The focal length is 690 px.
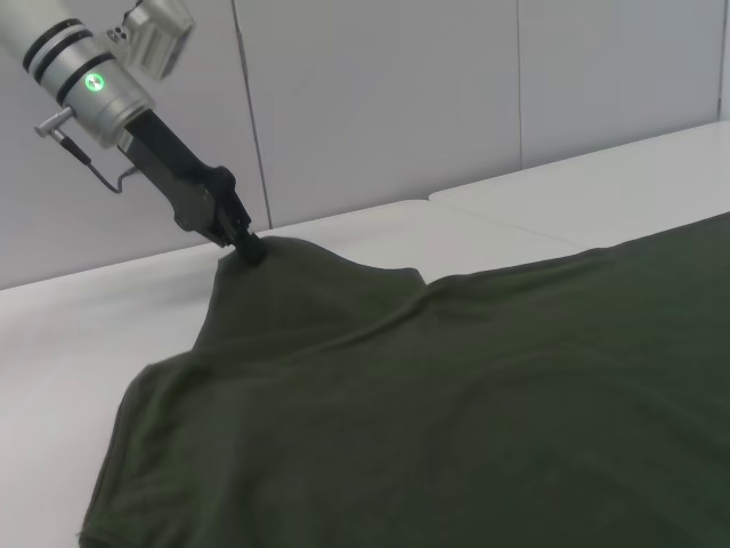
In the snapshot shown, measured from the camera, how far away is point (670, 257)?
1.919 ft

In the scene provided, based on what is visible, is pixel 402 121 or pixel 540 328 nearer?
pixel 540 328

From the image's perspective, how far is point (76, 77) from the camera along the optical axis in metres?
0.571

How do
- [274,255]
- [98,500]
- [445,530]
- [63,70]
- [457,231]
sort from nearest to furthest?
1. [445,530]
2. [98,500]
3. [63,70]
4. [274,255]
5. [457,231]

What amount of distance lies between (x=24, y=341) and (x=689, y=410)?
1.684 feet

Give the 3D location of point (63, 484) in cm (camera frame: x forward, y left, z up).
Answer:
(38.6, 17.1, -11.6)

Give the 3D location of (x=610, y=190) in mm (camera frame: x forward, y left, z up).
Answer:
(830, -285, 102)

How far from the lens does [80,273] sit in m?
0.758

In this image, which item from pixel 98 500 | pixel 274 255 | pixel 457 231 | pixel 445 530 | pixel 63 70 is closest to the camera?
pixel 445 530

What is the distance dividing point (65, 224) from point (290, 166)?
0.260 metres

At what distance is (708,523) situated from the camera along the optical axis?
292 mm

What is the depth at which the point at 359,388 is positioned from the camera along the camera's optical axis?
1.403 feet

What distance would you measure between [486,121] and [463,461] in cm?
68.4

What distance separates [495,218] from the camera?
2.558 ft

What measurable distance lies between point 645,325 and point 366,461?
22.7 cm

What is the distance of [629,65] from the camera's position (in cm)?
103.5

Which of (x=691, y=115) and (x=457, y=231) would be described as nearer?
(x=457, y=231)

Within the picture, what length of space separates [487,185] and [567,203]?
0.500ft

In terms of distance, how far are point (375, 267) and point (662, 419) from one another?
0.324 meters

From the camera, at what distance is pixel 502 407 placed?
39.5cm

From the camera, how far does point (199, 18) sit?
75.3 centimetres

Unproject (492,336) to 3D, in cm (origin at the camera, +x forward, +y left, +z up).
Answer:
(47.8, -8.3, -4.2)

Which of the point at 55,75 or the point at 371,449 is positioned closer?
the point at 371,449
